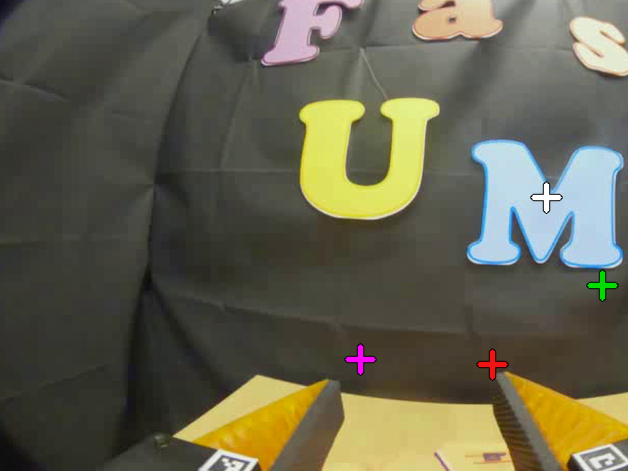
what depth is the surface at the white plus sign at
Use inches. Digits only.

24.4

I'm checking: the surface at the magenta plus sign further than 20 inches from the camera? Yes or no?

Yes

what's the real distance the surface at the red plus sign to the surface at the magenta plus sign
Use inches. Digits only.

12.9

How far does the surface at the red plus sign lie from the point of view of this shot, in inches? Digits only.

25.2

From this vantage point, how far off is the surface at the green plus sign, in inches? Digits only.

21.2

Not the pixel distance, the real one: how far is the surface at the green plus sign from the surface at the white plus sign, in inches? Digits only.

11.4

